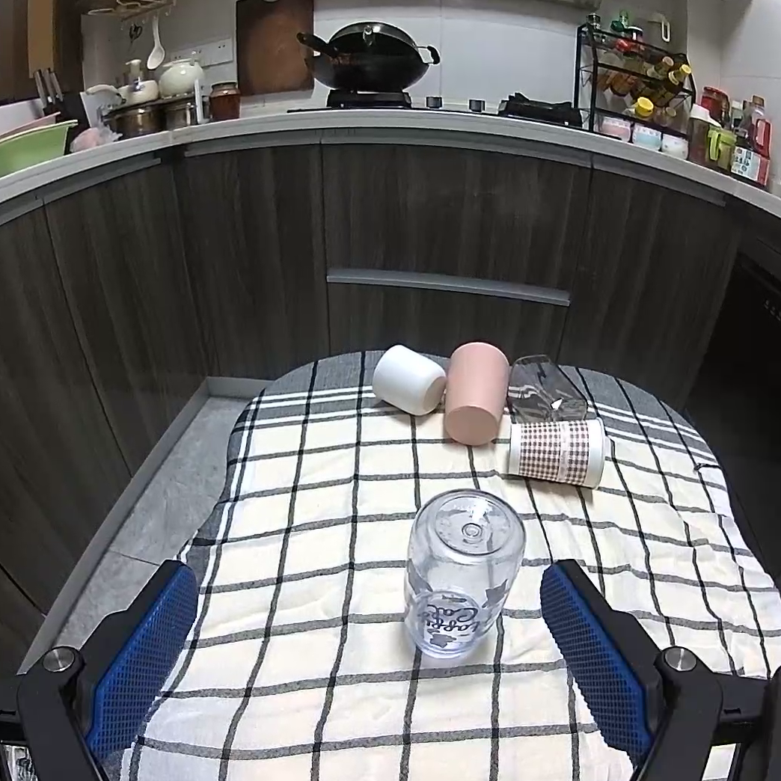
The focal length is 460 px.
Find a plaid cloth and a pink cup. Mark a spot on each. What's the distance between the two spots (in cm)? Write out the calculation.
Plaid cloth: at (305, 756), depth ~ 24.9 cm
Pink cup: at (479, 372), depth ~ 48.8 cm
Difference across the image ~ 32.6 cm
Depth difference = 48.8 - 24.9 = 23.9 cm
Straight-line distance = sqrt(difference across the image**2 + depth difference**2) = sqrt(32.6**2 + 23.9**2) = 40.4 cm
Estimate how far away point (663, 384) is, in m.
1.06
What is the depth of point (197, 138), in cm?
85.1
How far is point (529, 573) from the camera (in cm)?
36.6
